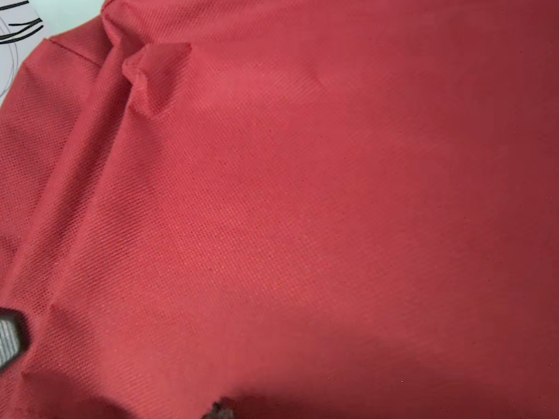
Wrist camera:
Prompt: What depth does the camera see the spot at pixel column 554, row 227 at? In cm, please.
Response: 8.3cm

Prompt: What is the distance between the camera and the spot at pixel column 320, row 349? In cm, please.
Response: 9.3cm

Prompt: dist the spot at pixel column 554, row 227 to the spot at pixel column 243, row 212? In cm, please.
Response: 7.5cm

Prompt: Please tell me the depth of the spot at pixel column 490, row 339 as seen from the camera. In cm, please.
Response: 8.1cm

Prompt: Estimate the camera's range to the spot at pixel column 243, row 212. In cm, please.
Response: 10.2cm

Prompt: Please compute the straight-line distance between the spot at pixel column 368, row 26 and the spot at pixel column 320, row 349. In cm, please.
Response: 9.6cm

Prompt: Using depth, how far is the spot at pixel column 490, row 339 from the spot at pixel column 305, row 42? In cm, please.
Response: 9.7cm

